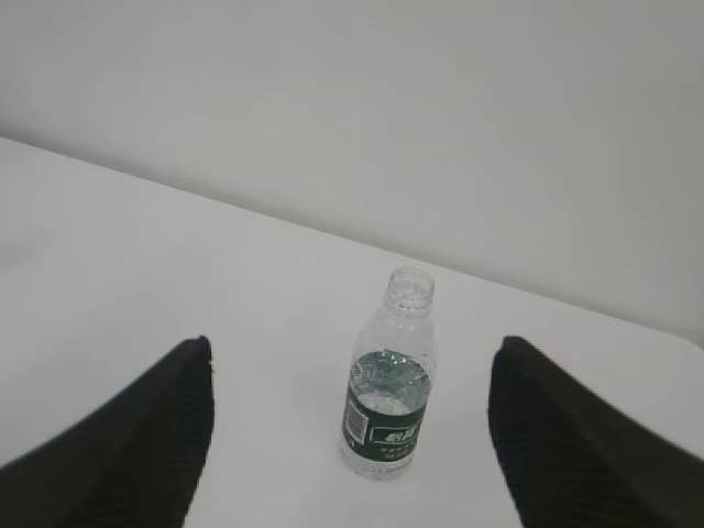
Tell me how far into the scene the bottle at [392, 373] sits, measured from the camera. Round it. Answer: 36 cm
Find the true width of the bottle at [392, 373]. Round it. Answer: 6 cm
